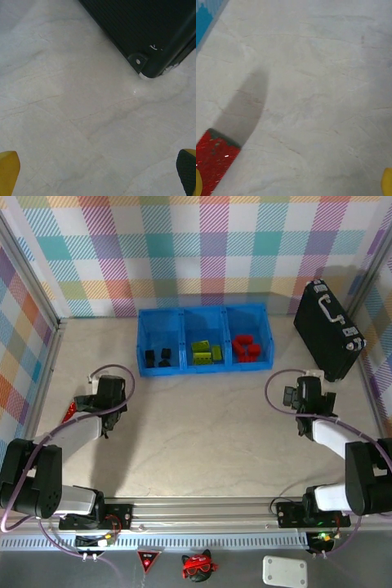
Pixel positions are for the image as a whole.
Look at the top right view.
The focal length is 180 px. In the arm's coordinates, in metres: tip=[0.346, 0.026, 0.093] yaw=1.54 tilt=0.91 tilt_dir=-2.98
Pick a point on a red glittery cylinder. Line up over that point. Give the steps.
Red glittery cylinder: pixel (213, 161)
Where the gripper would land: (311, 184)
Error right in the picture ~ -0.085 m
Error up in the picture ~ 0.019 m
Picture right, in the arm's axes = (cos(yaw), sin(yaw)) = (cos(1.54), sin(1.54)) = (0.031, 1.000)
Picture up, in the arm's axes = (-sin(yaw), cos(yaw)) = (-1.000, 0.031)
Move = error right * picture right + error up * picture up = -0.085 * (0.031, 1.000) + 0.019 * (-1.000, 0.031) = (-0.022, -0.084) m
Goal = tip + move = (0.346, 0.026) + (-0.022, -0.084) = (0.324, -0.058) m
Length of the move = sqrt((-0.022)**2 + (-0.084)**2) = 0.087 m
Lined up to begin with (within 0.02 m)? 0.087 >= 0.02, so no
